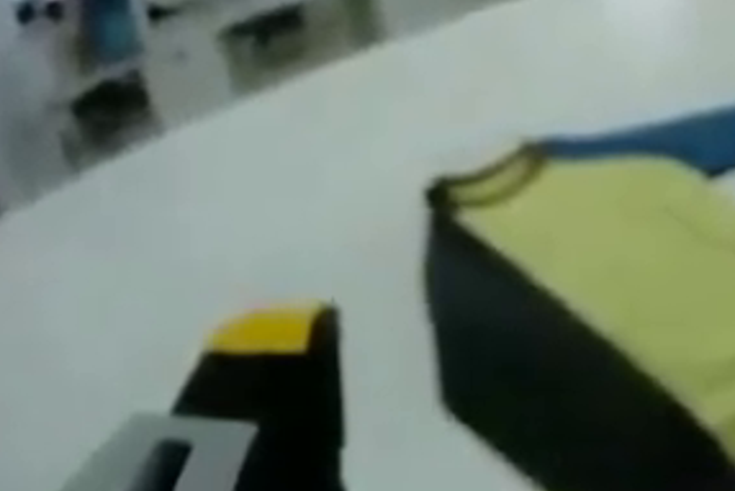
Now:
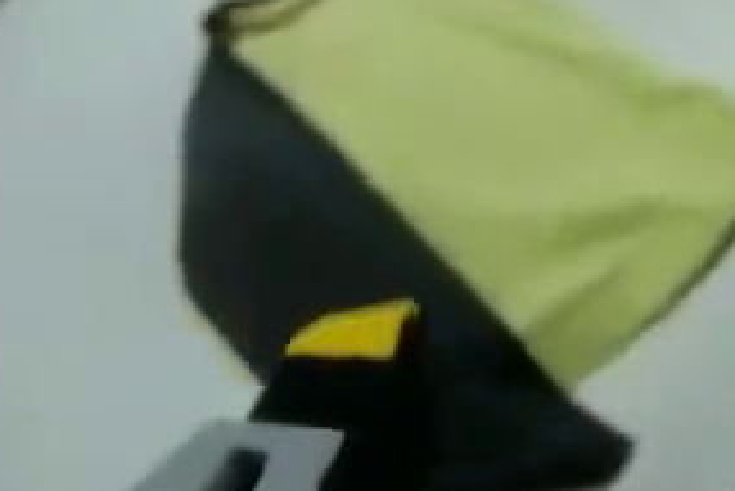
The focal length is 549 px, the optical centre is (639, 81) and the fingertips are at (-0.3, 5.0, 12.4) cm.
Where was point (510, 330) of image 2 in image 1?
[702, 428]
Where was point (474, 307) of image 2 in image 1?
[678, 412]
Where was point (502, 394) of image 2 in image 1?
[690, 467]
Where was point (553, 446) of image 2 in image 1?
out of view
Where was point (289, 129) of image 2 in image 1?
[517, 288]
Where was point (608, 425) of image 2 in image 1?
out of view
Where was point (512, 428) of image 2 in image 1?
[702, 488]
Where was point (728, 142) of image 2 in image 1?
out of view
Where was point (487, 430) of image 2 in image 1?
[677, 490]
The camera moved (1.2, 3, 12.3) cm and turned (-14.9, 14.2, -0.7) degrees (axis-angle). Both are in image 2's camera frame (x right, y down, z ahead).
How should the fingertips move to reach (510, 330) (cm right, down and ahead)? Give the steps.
Same point in image 1: (702, 428)
Lens distortion: too large to triangulate
Depth by eye ≈ 19.6 cm
Right of the camera ≈ -5.1 cm
Down from the camera ≈ 9.8 cm
Offset = (right, down, depth) - fingertips = (-5.1, 9.8, 19.6) - (-0.3, 5.0, 12.4) = (-4.8, 4.8, 7.2) cm
Is that point where the fingertips would close? no
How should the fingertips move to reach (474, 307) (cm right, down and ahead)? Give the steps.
Same point in image 1: (678, 412)
Lens distortion: too large to triangulate
Depth by eye ≈ 19.7 cm
Right of the camera ≈ -6.5 cm
Down from the camera ≈ 8.9 cm
Offset = (right, down, depth) - fingertips = (-6.5, 8.9, 19.7) - (-0.3, 5.0, 12.4) = (-6.2, 3.9, 7.3) cm
Is that point where the fingertips would close? no
